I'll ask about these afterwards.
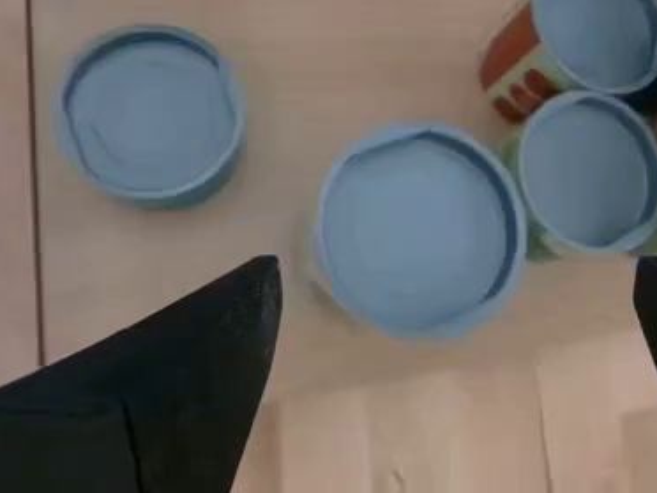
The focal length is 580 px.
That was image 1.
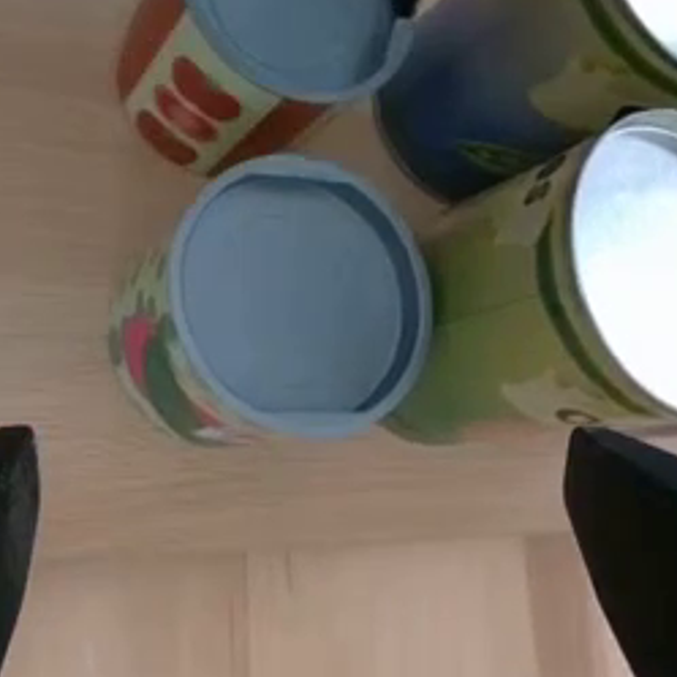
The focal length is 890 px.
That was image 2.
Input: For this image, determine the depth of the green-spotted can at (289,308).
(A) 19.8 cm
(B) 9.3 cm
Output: A
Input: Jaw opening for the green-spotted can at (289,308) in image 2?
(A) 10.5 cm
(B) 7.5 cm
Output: B
